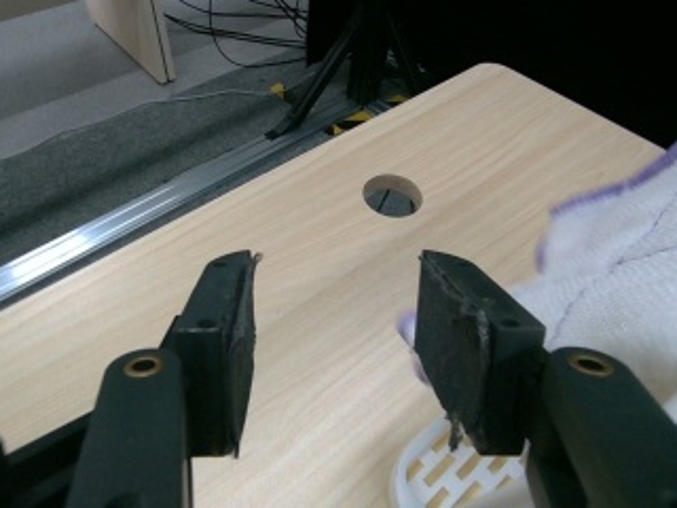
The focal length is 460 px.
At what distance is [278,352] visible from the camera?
292 mm

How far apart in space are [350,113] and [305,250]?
1.218 m

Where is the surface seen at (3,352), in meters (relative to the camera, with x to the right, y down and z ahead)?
(-0.211, 0.062, 0.270)

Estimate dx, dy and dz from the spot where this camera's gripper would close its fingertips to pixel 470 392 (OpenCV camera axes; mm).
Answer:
(22, 16, -34)

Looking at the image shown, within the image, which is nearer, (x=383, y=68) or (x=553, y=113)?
(x=553, y=113)

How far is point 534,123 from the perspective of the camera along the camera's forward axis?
46.6 centimetres

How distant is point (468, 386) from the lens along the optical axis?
0.081m

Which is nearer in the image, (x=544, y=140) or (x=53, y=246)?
(x=544, y=140)

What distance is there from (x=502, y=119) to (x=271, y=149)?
95.4 cm

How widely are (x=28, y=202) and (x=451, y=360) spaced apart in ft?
4.414

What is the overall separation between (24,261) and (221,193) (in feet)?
1.632

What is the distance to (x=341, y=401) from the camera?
0.277 meters

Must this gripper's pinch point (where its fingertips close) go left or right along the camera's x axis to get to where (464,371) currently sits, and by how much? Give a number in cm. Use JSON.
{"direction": "right", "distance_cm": 2.2}

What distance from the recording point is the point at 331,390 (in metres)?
0.281

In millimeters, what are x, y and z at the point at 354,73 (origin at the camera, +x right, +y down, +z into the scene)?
(46, -565, 1441)

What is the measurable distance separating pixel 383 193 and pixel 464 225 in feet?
0.248

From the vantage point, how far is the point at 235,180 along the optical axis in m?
1.257

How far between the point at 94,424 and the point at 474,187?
38.6 cm

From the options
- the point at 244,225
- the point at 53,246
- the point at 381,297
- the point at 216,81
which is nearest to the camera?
the point at 381,297

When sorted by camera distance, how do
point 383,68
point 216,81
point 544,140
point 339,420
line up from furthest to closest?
point 216,81 > point 383,68 > point 544,140 > point 339,420

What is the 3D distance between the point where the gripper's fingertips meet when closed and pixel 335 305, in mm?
206

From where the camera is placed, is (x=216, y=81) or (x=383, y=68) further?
(x=216, y=81)

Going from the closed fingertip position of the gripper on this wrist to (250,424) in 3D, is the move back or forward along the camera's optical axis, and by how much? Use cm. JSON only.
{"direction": "forward", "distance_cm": 14.9}

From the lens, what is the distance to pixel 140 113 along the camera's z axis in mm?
1392

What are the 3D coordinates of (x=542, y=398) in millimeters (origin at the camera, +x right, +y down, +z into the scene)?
(30, 22, 71)

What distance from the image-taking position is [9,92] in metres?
1.399

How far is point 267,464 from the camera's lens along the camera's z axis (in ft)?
0.824
